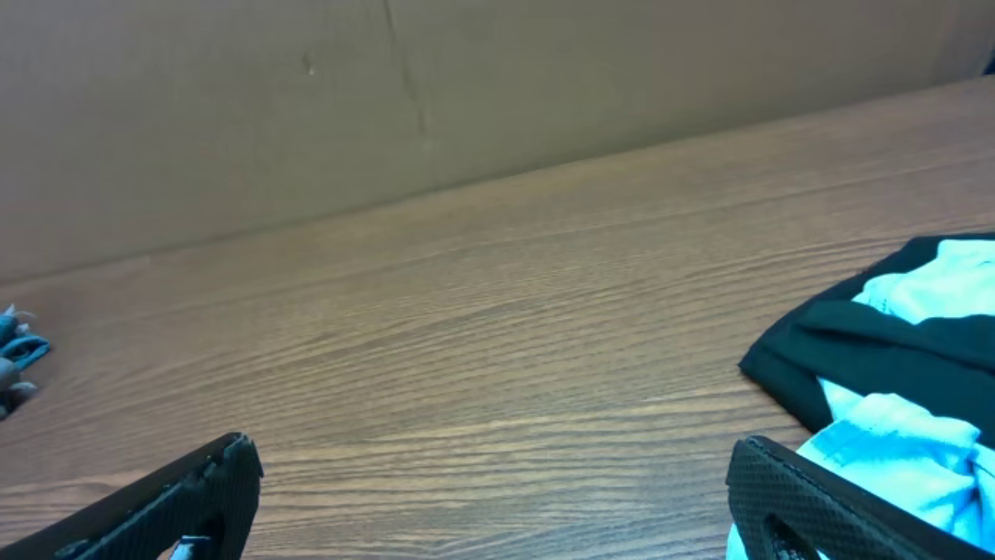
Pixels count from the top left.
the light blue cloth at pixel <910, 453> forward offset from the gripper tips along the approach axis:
9 cm
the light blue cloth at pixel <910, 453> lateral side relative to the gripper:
Right
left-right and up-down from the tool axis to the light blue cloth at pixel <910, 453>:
Right: 17 cm and down: 8 cm
